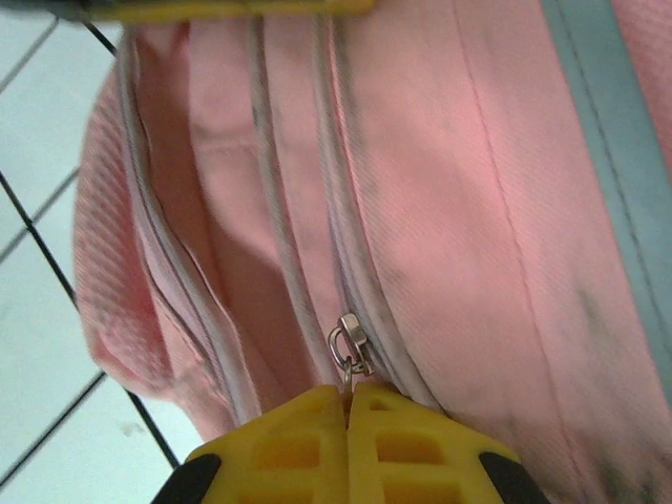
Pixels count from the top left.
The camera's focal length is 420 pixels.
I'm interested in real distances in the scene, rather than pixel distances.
Find the distance between point (x=195, y=460) and point (x=434, y=449).
0.038m.
Find the distance between point (x=112, y=44) and point (x=363, y=276).
0.228m.
Find the distance between point (x=400, y=233) and point (x=236, y=453).
0.057m.
Can you tell how far point (x=434, y=449) is from the camera?
0.069m.
Tell me the distance between the camera and point (x=112, y=44).
0.234m.
Please compare point (x=363, y=276) and point (x=195, y=460) and say which is nearer to the camera.
Point (x=195, y=460).
